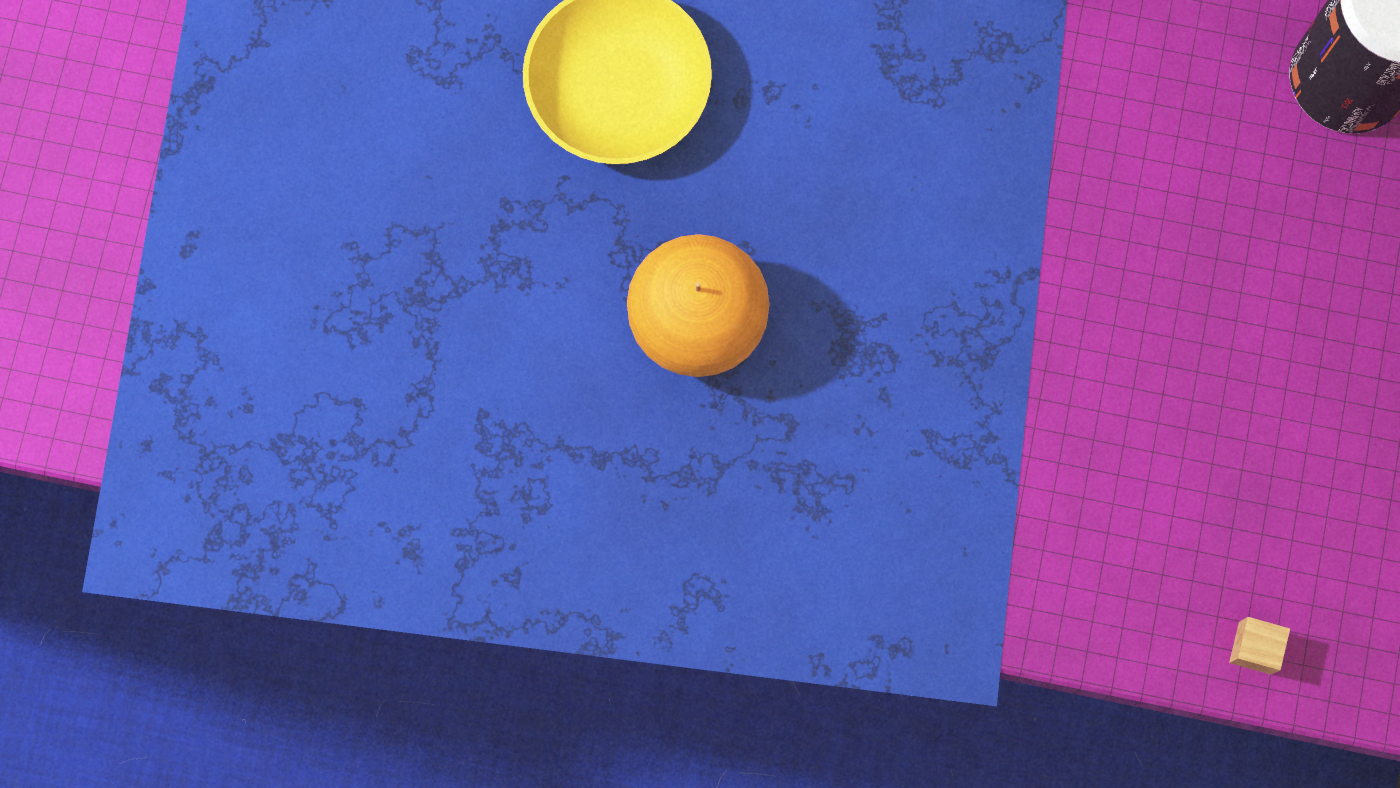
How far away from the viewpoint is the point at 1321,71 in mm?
1317

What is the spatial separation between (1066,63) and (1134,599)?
29.7 centimetres

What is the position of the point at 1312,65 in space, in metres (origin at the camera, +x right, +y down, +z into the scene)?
(0.323, -0.173, 1.326)

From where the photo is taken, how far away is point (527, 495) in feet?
4.357

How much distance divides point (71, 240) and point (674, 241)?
33.1 centimetres

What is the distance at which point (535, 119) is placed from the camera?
1.346m

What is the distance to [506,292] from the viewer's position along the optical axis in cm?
135.1

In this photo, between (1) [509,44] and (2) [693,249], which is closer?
(2) [693,249]

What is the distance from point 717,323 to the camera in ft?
4.203

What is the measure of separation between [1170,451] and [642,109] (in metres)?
0.338

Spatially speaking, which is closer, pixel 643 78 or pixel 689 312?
pixel 689 312

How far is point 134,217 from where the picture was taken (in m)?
1.361

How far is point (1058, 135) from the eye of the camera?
53.92 inches

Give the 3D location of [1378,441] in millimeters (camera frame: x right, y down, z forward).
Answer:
(360, 25, 1334)

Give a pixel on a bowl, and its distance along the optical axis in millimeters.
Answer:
(617, 77), 1372 millimeters

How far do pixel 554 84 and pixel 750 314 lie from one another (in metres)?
0.183

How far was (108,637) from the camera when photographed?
80.75 inches
